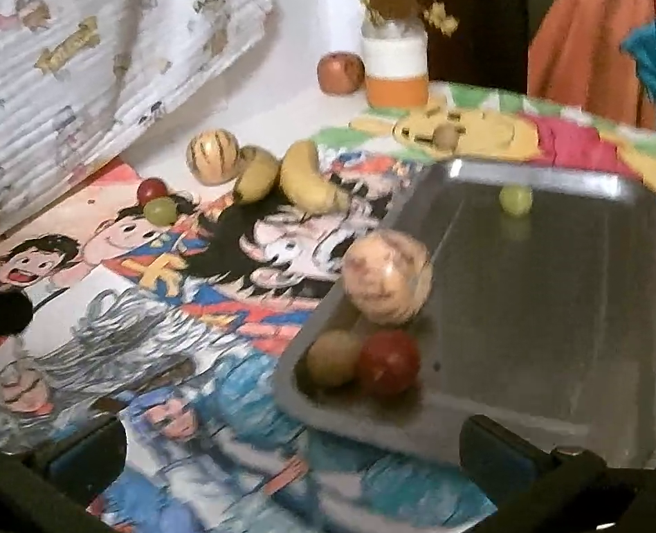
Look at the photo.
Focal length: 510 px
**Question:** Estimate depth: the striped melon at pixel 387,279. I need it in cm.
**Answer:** 27.7 centimetres

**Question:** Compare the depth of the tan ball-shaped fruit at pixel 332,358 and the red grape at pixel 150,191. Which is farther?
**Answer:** the red grape

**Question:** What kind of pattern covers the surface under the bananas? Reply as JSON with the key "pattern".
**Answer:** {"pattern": "cartoon characters"}

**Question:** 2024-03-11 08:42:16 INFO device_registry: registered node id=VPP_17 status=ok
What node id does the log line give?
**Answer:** The node id in the log line is VPP_17.

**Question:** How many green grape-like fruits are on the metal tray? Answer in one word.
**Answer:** One

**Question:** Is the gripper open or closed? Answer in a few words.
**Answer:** It is open.

